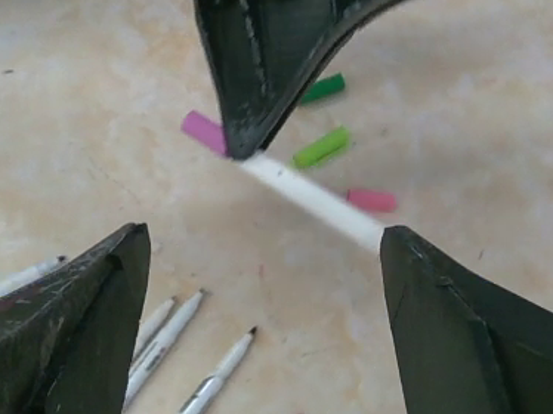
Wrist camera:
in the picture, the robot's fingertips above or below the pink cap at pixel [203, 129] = below
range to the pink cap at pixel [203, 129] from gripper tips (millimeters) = 152
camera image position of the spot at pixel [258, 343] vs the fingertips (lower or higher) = lower
